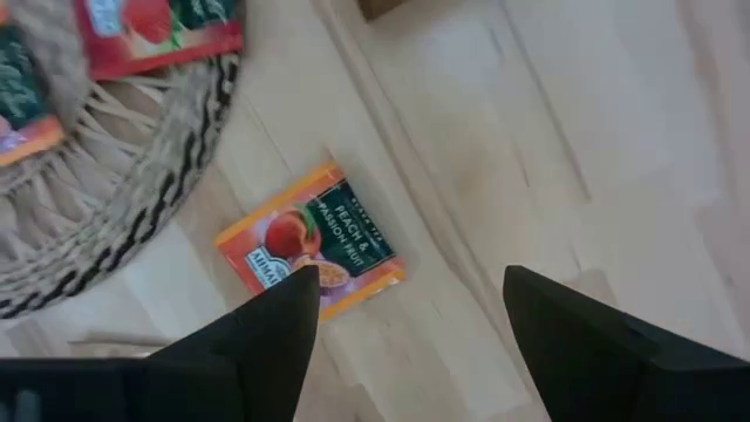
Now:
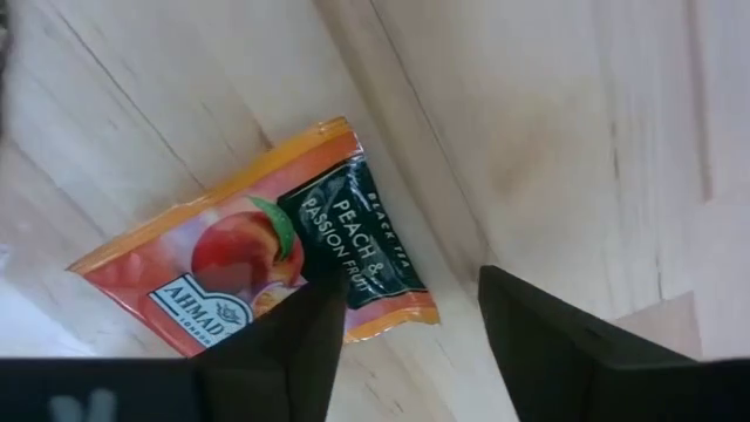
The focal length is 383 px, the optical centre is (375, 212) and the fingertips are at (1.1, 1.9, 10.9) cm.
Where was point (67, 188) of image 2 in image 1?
[235, 188]
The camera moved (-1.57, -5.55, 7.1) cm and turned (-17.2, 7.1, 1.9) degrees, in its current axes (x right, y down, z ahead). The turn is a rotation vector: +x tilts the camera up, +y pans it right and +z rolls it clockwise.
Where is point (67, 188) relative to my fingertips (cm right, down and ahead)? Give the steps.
In image 1: (235, 188)
Lens distortion: small
Without the rotation = (235, 188) rotated by (17.2, -7.1, -1.9) degrees = (163, 68)
Disparity in y = 68 - 188 = -120 px
Pixels from centre = 68 - 212 = -144 px
Depth = (focal length * move down - pixels from centre * move ahead) / disparity = (383 * (-5.55) - (-144) * 7.1) / (-120) = (-2125.65 - (-1022.4)) / (-120) = -1103.25 / (-120) = 9.2 cm
Right of the camera: about -7.6 cm
Down from the camera: about -0.6 cm
Offset = (right, down, depth) - fingertips = (-7.6, -0.6, 9.2) - (1.1, 1.9, 10.9) = (-8.7, -2.5, -1.7) cm
Would the fingertips close on that exact spot? no
